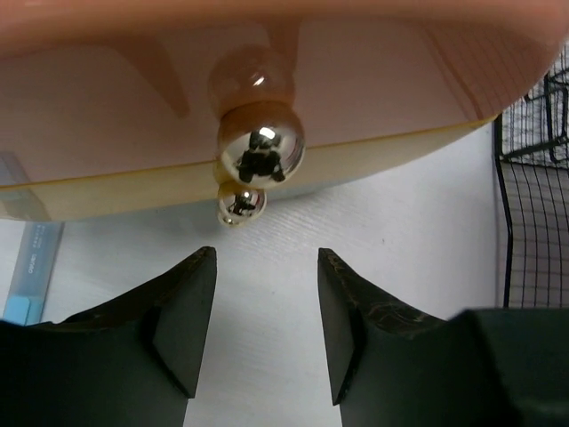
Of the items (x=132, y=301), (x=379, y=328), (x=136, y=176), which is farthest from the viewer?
(x=136, y=176)

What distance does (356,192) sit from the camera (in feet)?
1.04

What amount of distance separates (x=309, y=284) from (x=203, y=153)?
212mm

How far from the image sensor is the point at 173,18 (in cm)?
5.8

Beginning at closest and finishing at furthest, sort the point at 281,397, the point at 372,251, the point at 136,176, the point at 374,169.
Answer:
1. the point at 136,176
2. the point at 374,169
3. the point at 281,397
4. the point at 372,251

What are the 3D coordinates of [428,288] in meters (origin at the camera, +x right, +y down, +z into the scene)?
(0.140, 0.066, 0.321)

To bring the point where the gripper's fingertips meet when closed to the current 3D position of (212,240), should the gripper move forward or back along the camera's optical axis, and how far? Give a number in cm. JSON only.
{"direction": "forward", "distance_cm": 14.1}

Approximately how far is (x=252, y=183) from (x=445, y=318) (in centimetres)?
30.1

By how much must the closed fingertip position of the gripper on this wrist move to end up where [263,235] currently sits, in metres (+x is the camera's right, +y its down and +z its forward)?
(-0.007, -0.001, 0.149)

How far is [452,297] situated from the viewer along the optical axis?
324 mm

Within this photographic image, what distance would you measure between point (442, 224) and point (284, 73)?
11.76 inches

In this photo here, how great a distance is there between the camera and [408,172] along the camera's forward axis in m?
0.33

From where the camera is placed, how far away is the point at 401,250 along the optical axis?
0.32 meters

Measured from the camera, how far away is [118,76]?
0.218ft

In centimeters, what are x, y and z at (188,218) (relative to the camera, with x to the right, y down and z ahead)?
(-7.4, 0.1, 28.9)

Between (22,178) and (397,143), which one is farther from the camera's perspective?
(397,143)

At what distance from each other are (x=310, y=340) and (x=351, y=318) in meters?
0.24

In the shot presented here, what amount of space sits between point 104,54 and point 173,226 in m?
0.23

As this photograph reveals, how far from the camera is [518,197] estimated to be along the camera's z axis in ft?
1.12

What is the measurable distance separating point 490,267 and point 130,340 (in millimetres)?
355

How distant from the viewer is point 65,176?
0.11 meters

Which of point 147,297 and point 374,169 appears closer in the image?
point 147,297

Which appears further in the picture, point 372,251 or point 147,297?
point 372,251

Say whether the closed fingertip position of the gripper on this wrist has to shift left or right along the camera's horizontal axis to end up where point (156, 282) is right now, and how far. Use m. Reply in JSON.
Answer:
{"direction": "left", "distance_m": 0.031}

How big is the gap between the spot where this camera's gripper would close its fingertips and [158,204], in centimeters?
6.8

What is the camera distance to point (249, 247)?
0.969 ft

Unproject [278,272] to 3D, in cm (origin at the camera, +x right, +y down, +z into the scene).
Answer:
(0.1, 4.7, 29.8)
